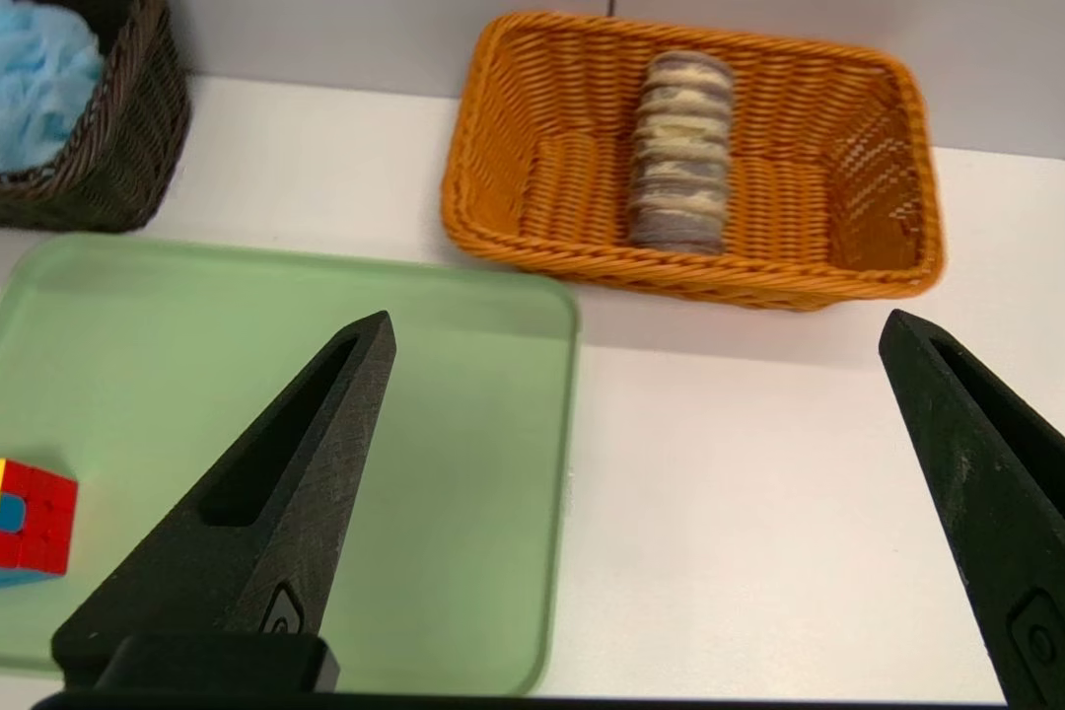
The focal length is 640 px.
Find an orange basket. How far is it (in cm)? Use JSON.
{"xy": [831, 233], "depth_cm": 45.8}
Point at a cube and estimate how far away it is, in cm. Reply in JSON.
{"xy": [7, 499], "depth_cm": 32.4}
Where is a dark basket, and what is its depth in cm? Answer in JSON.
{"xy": [99, 188], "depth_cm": 39.5}
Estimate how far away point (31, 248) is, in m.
0.444
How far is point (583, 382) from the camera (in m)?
0.423
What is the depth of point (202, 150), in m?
0.490
